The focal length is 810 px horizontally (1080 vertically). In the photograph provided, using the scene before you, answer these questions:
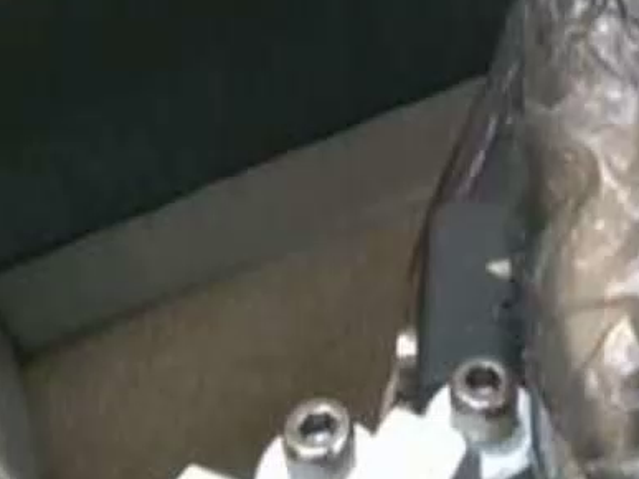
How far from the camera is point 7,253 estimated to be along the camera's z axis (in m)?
0.358

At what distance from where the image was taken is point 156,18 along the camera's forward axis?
311mm

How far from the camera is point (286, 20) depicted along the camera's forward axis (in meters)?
0.331

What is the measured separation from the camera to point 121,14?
1.001ft

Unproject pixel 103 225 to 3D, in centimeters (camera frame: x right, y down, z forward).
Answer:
(-9.1, -0.5, 36.4)

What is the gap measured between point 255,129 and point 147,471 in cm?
25.4

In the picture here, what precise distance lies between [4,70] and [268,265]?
0.321m

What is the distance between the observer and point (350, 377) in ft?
1.819

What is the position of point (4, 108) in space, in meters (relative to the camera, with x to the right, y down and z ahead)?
(-0.114, -0.036, 0.313)

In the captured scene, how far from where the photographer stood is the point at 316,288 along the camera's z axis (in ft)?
1.948

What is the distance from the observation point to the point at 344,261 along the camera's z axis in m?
0.599

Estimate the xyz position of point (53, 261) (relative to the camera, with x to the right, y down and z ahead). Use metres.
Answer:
(-0.172, 0.010, 0.562)

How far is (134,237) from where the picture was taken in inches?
22.42

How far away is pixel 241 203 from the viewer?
0.573 meters

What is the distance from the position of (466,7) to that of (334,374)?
25.5cm
